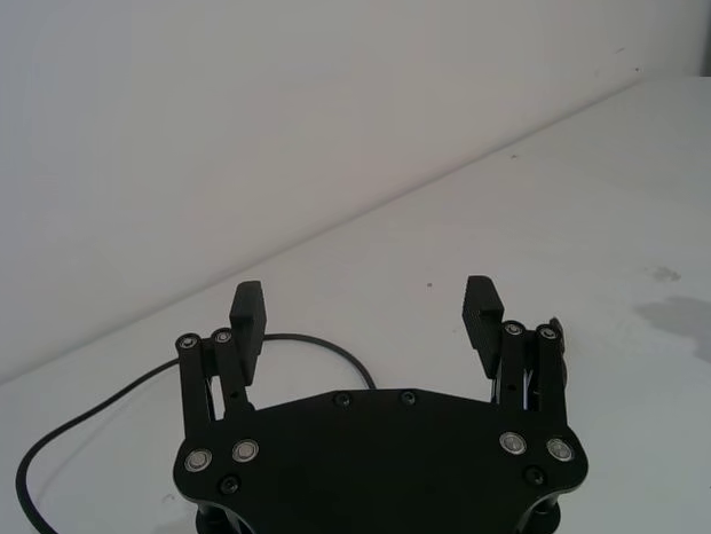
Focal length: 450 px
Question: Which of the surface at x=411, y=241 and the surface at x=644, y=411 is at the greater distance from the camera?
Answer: The surface at x=411, y=241 sits farther back.

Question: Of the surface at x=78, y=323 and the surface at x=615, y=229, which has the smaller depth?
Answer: the surface at x=78, y=323

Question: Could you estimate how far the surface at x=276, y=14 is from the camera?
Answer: I'd estimate 16.1 inches.

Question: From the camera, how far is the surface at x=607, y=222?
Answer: It's about 20.0 inches away.

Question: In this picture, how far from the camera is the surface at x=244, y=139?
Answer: The surface at x=244, y=139 sits about 17.5 inches away.

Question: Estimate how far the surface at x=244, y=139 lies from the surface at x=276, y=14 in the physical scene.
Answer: That's roughly 4.6 inches.

